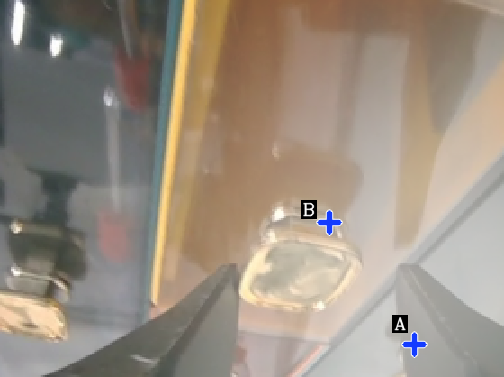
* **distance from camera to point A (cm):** 11.4
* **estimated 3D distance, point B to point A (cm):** 3.3
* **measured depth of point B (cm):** 12.8
